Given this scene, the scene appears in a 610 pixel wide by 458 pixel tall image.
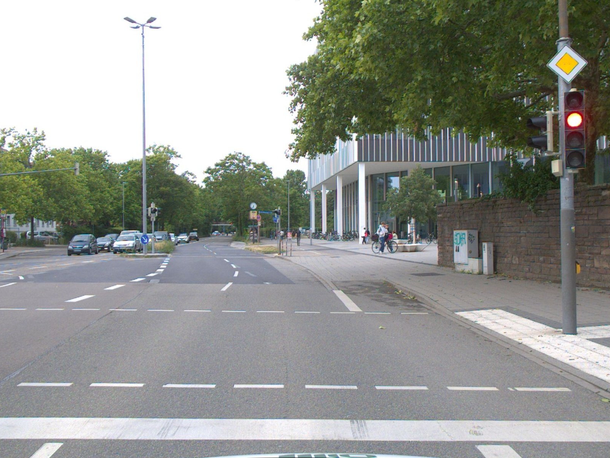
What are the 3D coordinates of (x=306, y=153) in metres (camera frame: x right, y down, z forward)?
(0.07, -2.61, 22.41)

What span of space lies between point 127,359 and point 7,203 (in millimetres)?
53455

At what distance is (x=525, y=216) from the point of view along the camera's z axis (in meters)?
17.6

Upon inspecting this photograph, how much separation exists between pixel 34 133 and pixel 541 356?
71.3 meters

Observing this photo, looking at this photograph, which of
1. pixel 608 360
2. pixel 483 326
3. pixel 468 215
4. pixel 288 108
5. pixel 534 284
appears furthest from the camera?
pixel 468 215

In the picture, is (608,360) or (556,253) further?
(556,253)

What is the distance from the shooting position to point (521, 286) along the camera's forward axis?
15.3 meters

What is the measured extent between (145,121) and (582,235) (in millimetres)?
30592

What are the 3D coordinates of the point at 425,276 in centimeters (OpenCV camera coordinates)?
(384, 143, 1966)

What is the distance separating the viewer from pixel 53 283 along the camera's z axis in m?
18.3

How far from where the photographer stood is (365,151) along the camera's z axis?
63.7m

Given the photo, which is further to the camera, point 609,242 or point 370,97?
point 370,97

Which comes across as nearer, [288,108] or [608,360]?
[608,360]

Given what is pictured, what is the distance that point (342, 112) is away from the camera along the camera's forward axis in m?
18.3

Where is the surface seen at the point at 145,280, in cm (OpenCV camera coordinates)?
(-504, 156, 1944)

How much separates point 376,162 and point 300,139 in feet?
151

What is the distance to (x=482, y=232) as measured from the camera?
20.4m

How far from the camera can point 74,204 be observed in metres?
69.3

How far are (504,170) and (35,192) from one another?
52.5 metres

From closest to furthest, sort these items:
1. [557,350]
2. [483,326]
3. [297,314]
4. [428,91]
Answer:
1. [557,350]
2. [483,326]
3. [297,314]
4. [428,91]

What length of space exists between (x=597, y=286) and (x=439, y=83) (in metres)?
5.81

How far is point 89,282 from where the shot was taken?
1883 centimetres

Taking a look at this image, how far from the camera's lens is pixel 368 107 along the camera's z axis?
60.8ft
